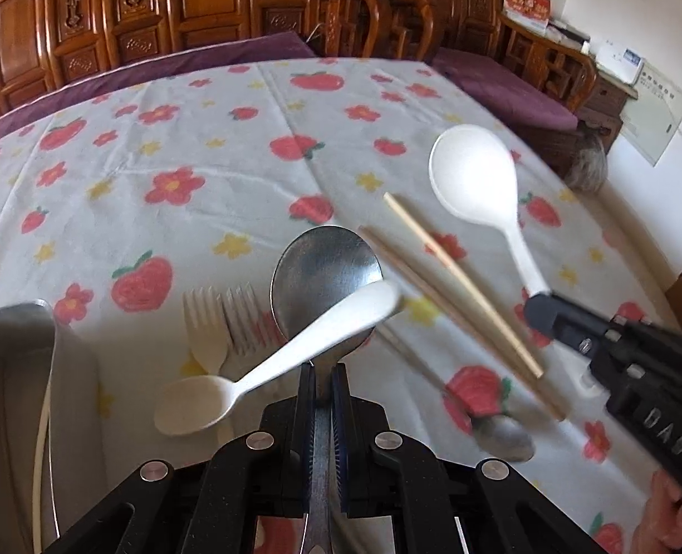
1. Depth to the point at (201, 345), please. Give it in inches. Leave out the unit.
7.6
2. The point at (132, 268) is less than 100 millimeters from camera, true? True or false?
False
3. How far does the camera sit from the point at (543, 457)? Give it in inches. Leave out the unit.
6.8
